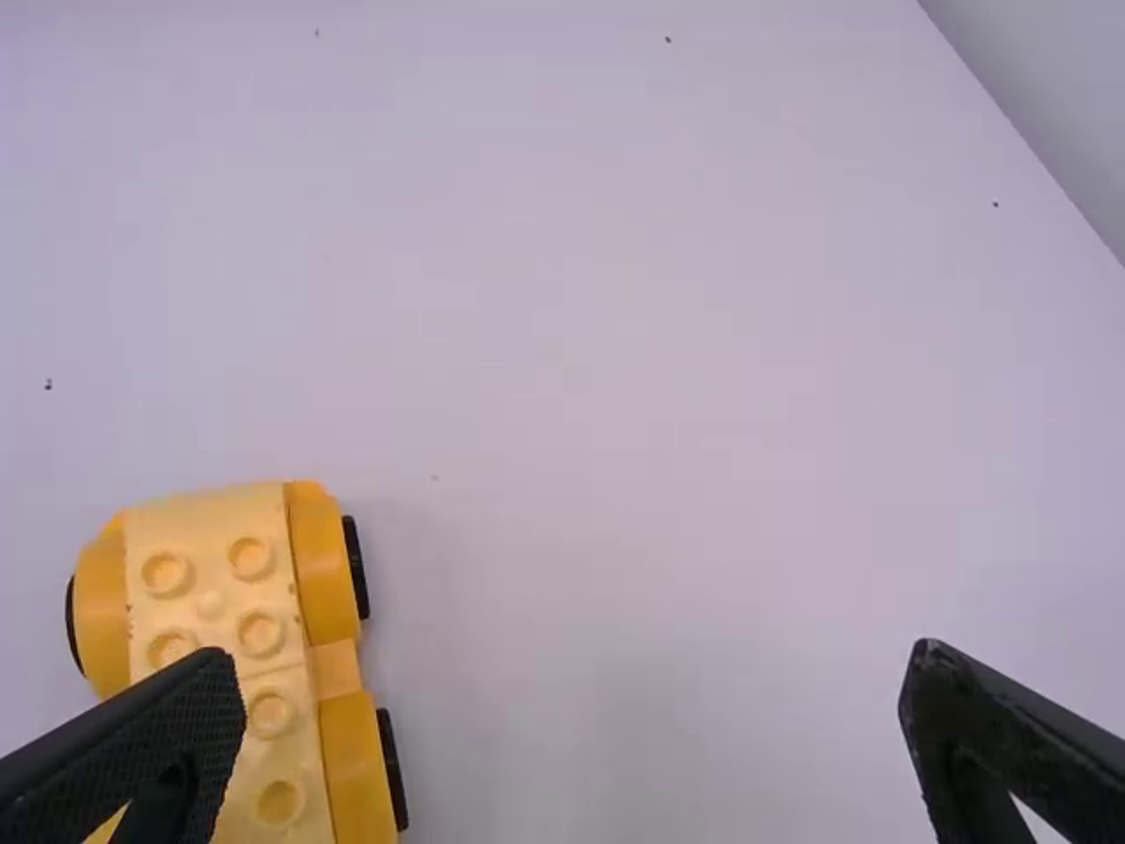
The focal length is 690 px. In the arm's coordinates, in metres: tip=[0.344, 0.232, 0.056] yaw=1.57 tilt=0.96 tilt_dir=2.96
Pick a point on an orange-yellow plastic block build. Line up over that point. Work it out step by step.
Orange-yellow plastic block build: at (236, 570)
Going straight down, the gripper lands at: (483, 733)
Error right in the image ≈ -0.057 m
Error up in the image ≈ 0.027 m
Image right, in the arm's axes = (cos(yaw), sin(yaw)) = (cos(1.57), sin(1.57)) = (0.001, 1.000)
Image up, in the arm's axes = (-sin(yaw), cos(yaw)) = (-1.000, 0.001)
Move = error right × image right + error up × image up = -0.057 × (0.001, 1.000) + 0.027 × (-1.000, 0.001) = (-0.027, -0.057) m
New position = tip + move = (0.344, 0.232) + (-0.027, -0.057) = (0.317, 0.175) m
Length of the move = √((-0.027)² + (-0.057)²) = 0.063 m
Lined up before moving (within 0.02 m)? 0.063 ≥ 0.02, so no
